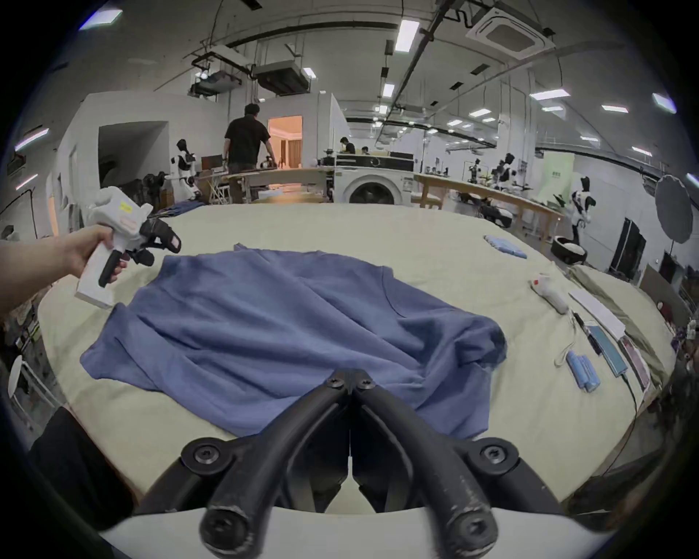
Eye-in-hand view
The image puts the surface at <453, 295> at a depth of 12.8 inches.
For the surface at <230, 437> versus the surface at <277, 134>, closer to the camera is the surface at <230, 437>.
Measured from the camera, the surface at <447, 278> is 14.8 inches away.
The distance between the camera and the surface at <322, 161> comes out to 100.3 inches.
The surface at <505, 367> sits 7.6 inches from the camera.
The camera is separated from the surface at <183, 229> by 24.3 inches.
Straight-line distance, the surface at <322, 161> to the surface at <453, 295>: 111.2 inches.
